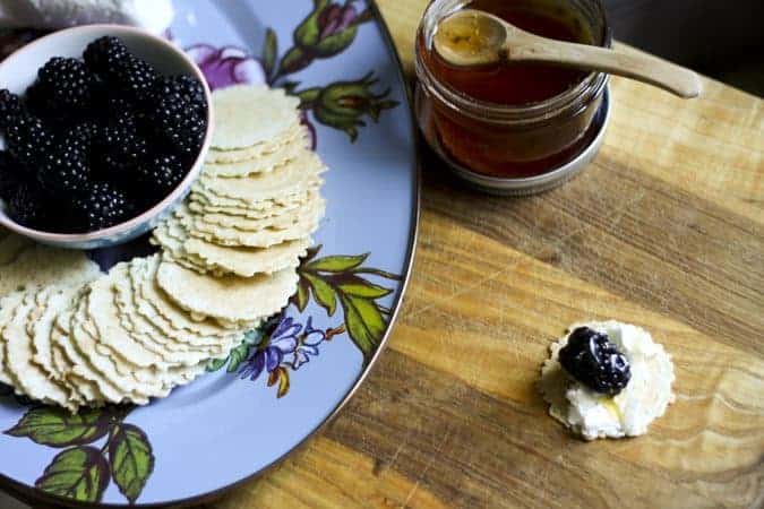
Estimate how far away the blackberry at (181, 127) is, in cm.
51.1
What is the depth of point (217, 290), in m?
0.506
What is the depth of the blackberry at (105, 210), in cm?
50.3
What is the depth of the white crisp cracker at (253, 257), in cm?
50.8
